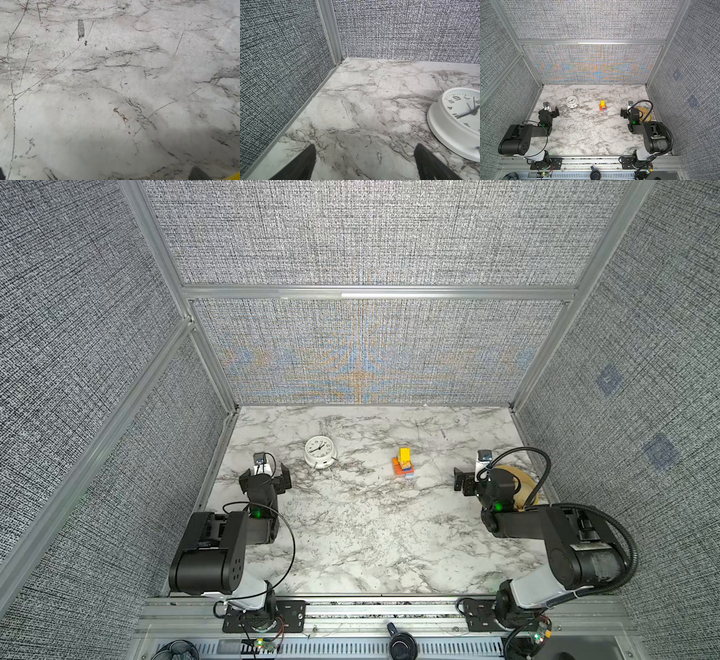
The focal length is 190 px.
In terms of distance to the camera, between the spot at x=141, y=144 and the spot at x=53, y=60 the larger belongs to the spot at x=53, y=60.
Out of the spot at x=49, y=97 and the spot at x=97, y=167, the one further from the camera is the spot at x=49, y=97.
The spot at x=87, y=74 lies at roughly 0.22m from the camera.
